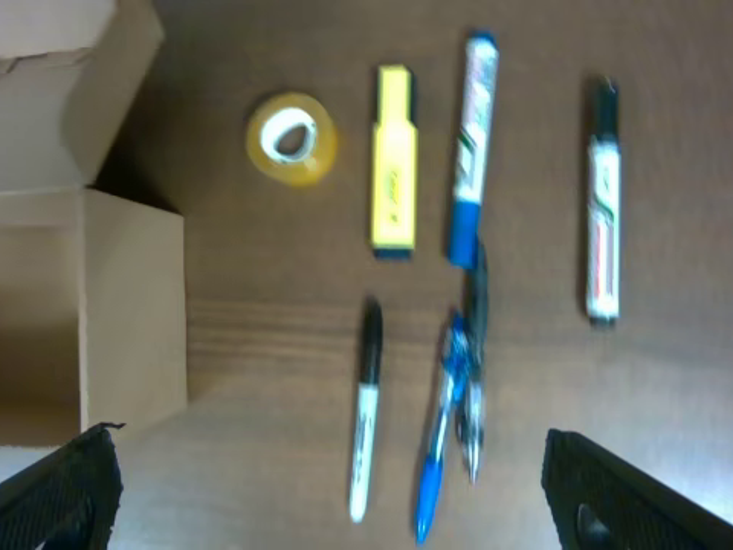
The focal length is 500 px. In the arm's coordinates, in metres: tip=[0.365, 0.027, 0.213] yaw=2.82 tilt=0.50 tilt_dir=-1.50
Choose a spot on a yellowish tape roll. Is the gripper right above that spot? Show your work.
Yellowish tape roll: at (290, 112)
Spot straight below the gripper: (409, 339)
Gap right in the picture ≈ -0.074 m
Gap up in the picture ≈ 0.143 m
Picture right, in the arm's axes = (cos(yaw), sin(yaw)) = (cos(2.82), sin(2.82)) = (-0.949, 0.316)
Picture up, in the arm's axes = (-sin(yaw), cos(yaw)) = (-0.316, -0.949)
Move = gap right * picture right + gap up * picture up = -0.074 * (-0.949, 0.316) + 0.143 * (-0.316, -0.949) = (0.025, -0.159) m
Goal = tip + move = (0.365, 0.027) + (0.025, -0.159) = (0.390, -0.132) m
Length of the move = sqrt(0.025^2 + (-0.159)^2) = 0.161 m
Lined up (within 0.02 m)? 0.161 >= 0.02, so no
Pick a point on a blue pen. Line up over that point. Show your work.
Blue pen: at (457, 341)
Spot straight below the gripper: (409, 339)
Gap right in the picture ≈ 0.029 m
Gap up in the picture ≈ 0.000 m
Picture right, in the arm's axes = (cos(yaw), sin(yaw)) = (cos(2.82), sin(2.82)) = (-0.949, 0.316)
Picture up, in the arm's axes = (-sin(yaw), cos(yaw)) = (-0.316, -0.949)
Move = gap right * picture right + gap up * picture up = 0.029 * (-0.949, 0.316) + 0.000 * (-0.316, -0.949) = (-0.028, 0.009) m
Goal = tip + move = (0.365, 0.027) + (-0.028, 0.009) = (0.337, 0.036) m
Length of the move = sqrt((-0.028)^2 + 0.009^2) = 0.029 m
Lined up already (within 0.02 m)? 0.029 >= 0.02, so no
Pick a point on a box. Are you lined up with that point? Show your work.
Box: at (20, 268)
Spot straight below the gripper: (409, 339)
Gap right in the picture ≈ -0.297 m
Gap up in the picture ≈ 0.044 m
Picture right, in the arm's axes = (cos(yaw), sin(yaw)) = (cos(2.82), sin(2.82)) = (-0.949, 0.316)
Picture up, in the arm's axes = (-sin(yaw), cos(yaw)) = (-0.316, -0.949)
Move = gap right * picture right + gap up * picture up = -0.297 * (-0.949, 0.316) + 0.044 * (-0.316, -0.949) = (0.268, -0.136) m
Goal = tip + move = (0.365, 0.027) + (0.268, -0.136) = (0.633, -0.109) m
Length of the move = sqrt(0.268^2 + (-0.136)^2) = 0.301 m
Lined up (within 0.02 m)? 0.301 >= 0.02, so no
